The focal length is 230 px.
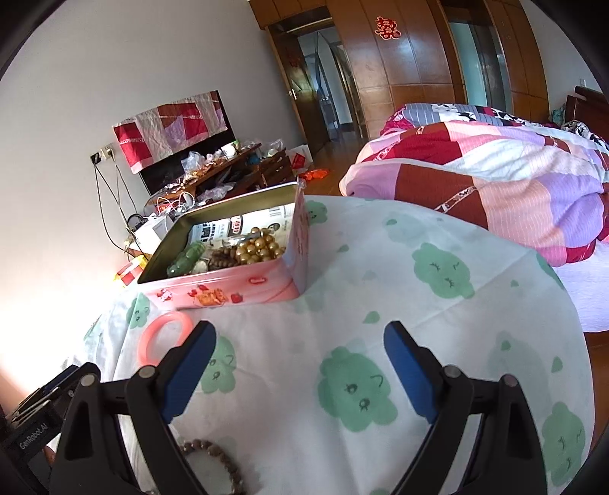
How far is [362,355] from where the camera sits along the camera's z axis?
0.14 meters

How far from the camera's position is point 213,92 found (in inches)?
55.91

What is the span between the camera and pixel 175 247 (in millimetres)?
310

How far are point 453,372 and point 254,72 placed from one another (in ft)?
9.44

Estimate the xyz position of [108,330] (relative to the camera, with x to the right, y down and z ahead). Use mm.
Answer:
(-265, 99, 236)

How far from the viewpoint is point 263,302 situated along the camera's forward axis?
21.5 centimetres

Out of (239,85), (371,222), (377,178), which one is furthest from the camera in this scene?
(239,85)

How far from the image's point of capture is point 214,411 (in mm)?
137

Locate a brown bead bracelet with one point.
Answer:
(218, 453)

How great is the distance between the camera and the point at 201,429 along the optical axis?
0.413ft

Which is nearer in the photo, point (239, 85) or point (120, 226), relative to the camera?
point (120, 226)

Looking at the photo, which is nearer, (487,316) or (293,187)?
(487,316)

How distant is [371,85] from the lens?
2.07 metres

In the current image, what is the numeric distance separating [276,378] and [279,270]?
0.278 feet

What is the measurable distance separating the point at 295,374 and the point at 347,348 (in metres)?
0.04

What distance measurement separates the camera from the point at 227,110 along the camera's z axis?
173.0 cm

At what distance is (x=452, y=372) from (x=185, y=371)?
10.0 centimetres

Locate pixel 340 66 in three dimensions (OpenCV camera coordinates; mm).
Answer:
(699, -3100, 2723)
